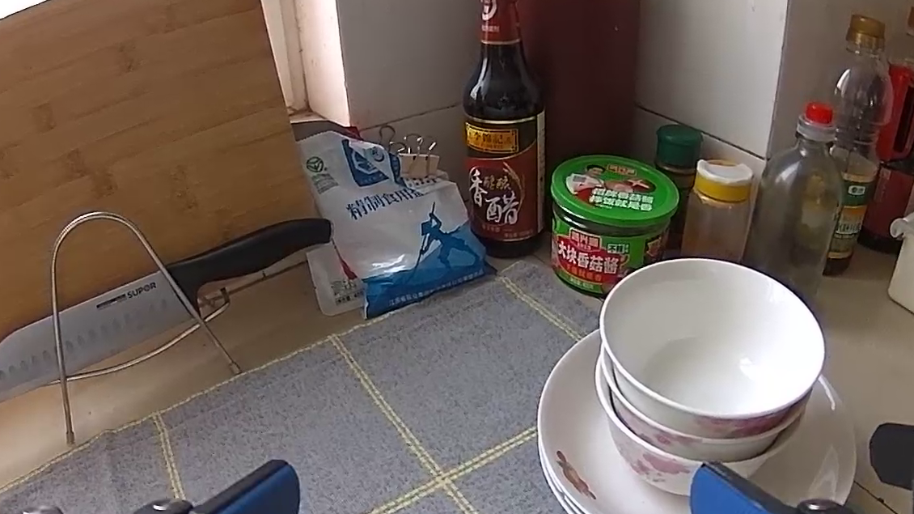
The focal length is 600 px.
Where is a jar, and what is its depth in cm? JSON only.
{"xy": [612, 205], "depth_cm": 45.1}
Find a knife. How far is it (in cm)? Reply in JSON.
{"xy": [136, 311], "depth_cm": 37.4}
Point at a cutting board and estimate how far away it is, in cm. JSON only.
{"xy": [131, 95], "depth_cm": 34.9}
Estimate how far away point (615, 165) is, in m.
0.497
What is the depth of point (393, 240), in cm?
46.4
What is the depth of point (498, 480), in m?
0.346
